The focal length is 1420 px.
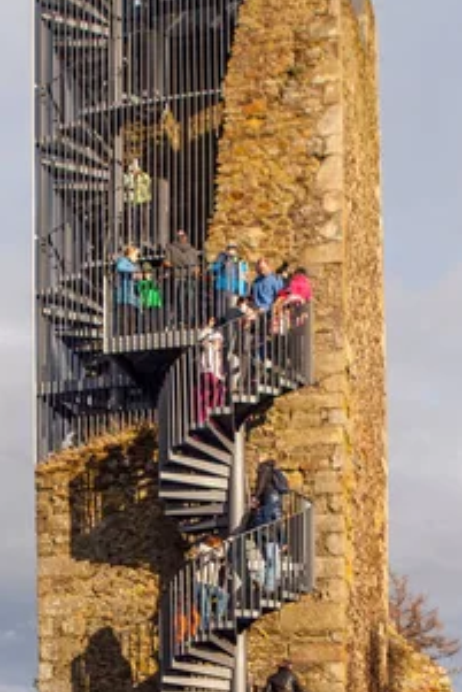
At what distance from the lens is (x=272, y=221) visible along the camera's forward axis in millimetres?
19319

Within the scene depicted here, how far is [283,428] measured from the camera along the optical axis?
728 inches

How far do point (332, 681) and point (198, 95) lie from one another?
352 inches

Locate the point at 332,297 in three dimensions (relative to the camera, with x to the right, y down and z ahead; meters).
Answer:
(1.32, -0.63, 18.78)

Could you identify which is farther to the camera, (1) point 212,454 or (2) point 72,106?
(2) point 72,106

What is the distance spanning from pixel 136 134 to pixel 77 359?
3.64 metres

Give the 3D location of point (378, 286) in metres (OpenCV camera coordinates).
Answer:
(2.37, -0.96, 23.16)

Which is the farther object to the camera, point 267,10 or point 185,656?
point 267,10

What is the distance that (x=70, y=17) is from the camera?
73.9ft

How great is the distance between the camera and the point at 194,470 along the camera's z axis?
17.8 m

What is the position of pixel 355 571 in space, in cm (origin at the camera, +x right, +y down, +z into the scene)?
(166, 302, 1900)

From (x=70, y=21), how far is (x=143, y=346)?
624cm

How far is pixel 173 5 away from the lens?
22.1 metres

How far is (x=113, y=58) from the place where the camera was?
22.2 meters

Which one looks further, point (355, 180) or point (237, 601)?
point (355, 180)

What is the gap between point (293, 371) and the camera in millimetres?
17517

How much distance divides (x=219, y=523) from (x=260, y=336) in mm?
2580

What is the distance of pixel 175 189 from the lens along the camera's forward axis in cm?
2186

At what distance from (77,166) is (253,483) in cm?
636

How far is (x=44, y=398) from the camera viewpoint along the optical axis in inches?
841

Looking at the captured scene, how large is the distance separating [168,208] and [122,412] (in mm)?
3200
